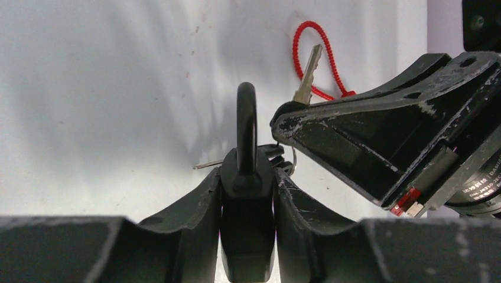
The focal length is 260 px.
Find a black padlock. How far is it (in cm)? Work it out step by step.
Location: (247, 200)
Edge pixels: (221, 182), (273, 182)
Size in the image = 273 - 221 = 52 px
True size ≈ 2.3 cm
Distance from the camera = focal length * true size / size in the image = 260 * 2.3 / 52 = 11.5 cm
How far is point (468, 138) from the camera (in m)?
0.137
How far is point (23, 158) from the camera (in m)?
0.110
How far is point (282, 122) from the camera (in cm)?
15.2
